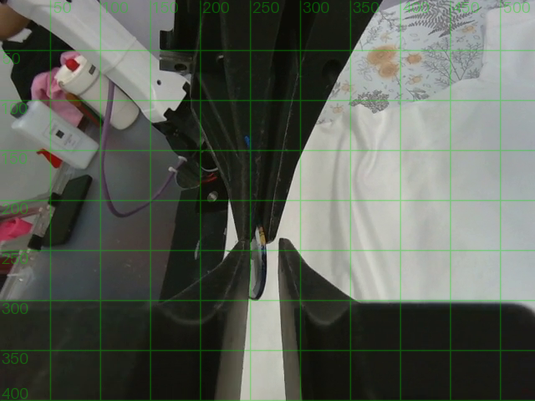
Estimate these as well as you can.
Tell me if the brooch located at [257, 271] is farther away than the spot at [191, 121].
no
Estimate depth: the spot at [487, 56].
around 42.9cm
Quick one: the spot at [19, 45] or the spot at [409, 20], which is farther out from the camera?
the spot at [19, 45]
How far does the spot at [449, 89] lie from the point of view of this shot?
around 43.3cm
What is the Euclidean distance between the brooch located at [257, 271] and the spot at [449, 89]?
around 41.9cm
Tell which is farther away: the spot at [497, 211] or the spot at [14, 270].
the spot at [14, 270]
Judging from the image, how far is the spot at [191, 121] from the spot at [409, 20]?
around 39.7cm
